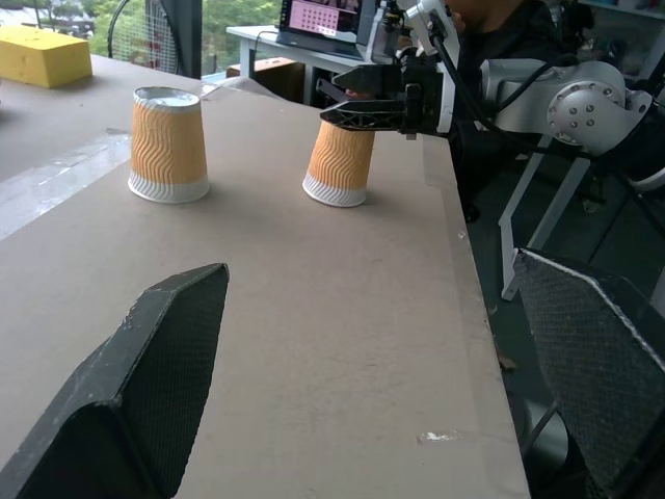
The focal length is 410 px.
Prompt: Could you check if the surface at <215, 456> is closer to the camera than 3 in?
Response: No.

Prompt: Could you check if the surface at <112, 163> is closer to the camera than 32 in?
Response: Yes.

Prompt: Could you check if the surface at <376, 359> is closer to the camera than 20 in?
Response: Yes.

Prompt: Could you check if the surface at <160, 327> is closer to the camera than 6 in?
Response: Yes.

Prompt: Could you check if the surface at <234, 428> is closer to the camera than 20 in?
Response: Yes.

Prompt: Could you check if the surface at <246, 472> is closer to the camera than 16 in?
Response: Yes.

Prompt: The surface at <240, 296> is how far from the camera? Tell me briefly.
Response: The surface at <240, 296> appears at a camera distance of 11.3 in.

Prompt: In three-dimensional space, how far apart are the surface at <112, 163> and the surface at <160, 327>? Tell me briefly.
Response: The 3D distance between the surface at <112, 163> and the surface at <160, 327> comes to 15.6 in.

